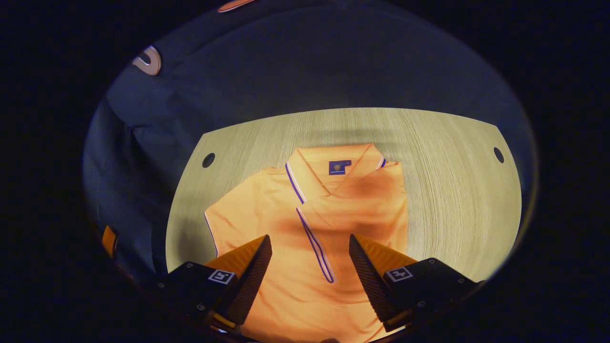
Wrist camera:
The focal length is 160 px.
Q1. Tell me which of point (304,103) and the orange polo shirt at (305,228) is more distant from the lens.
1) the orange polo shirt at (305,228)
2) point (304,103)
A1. 2

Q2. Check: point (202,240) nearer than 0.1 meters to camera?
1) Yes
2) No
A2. 2

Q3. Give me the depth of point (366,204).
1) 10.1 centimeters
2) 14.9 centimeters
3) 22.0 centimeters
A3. 3

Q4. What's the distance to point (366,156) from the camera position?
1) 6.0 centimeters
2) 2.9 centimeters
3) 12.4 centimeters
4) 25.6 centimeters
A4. 4

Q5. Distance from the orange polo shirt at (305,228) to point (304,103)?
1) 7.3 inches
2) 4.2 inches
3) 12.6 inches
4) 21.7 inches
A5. 3

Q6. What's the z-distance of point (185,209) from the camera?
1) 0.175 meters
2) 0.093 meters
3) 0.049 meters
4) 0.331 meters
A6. 4

